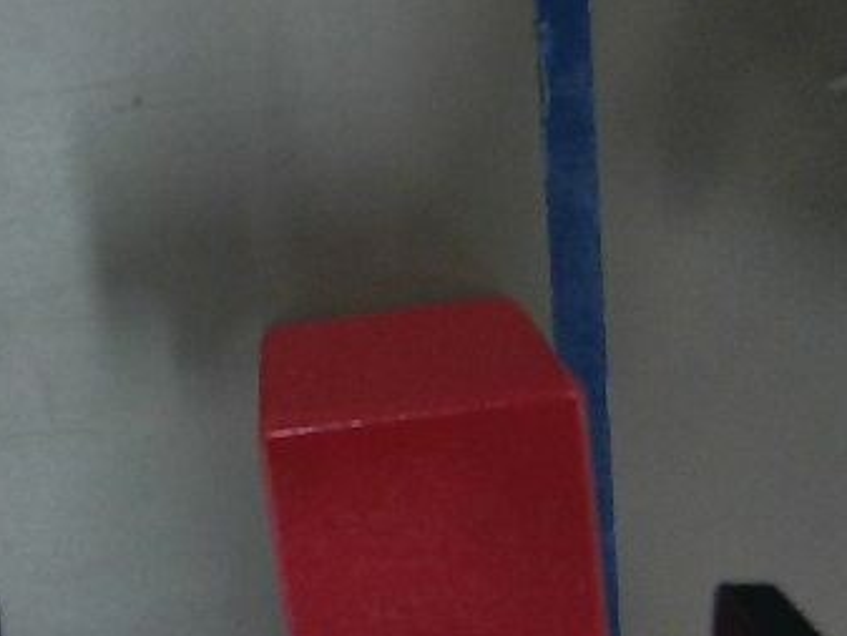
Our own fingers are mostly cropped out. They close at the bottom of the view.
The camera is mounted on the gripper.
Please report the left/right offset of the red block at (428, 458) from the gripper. 11 millimeters to the right
